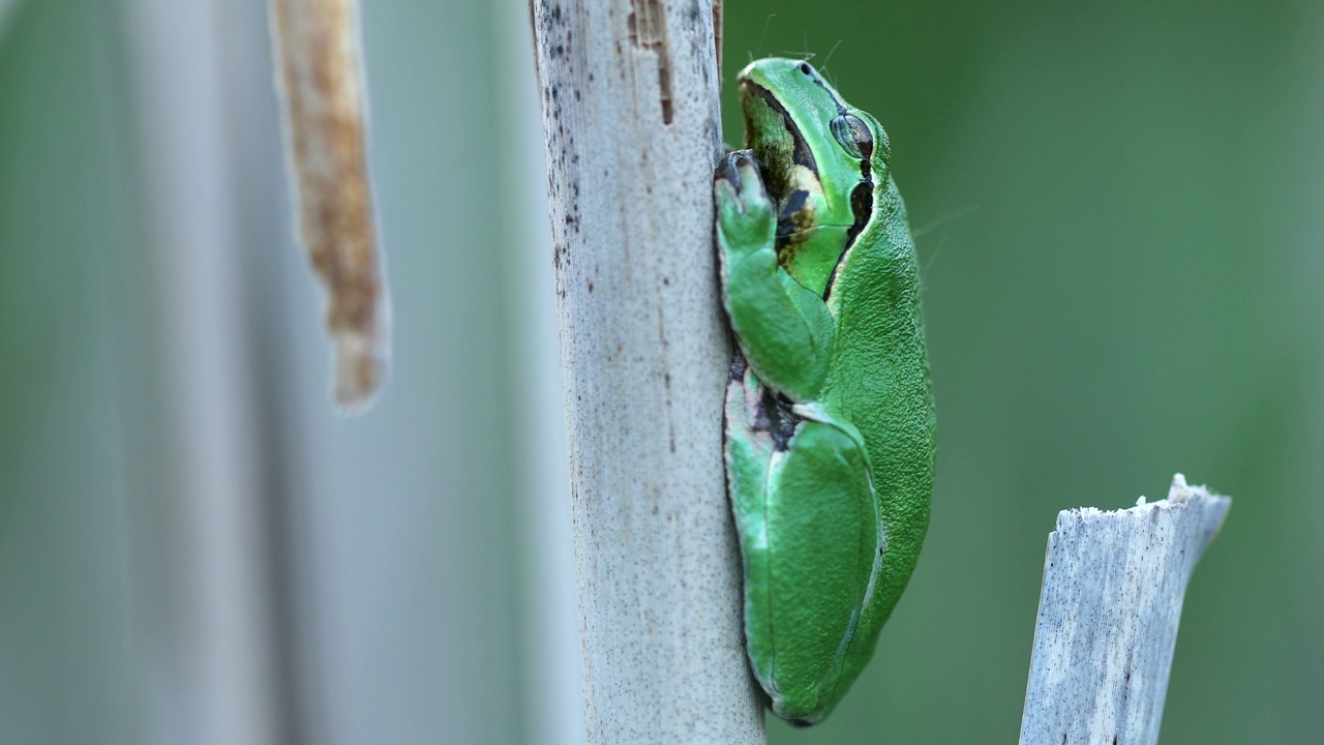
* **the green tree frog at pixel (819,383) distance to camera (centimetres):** 8.1
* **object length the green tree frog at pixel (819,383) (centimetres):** 3.9
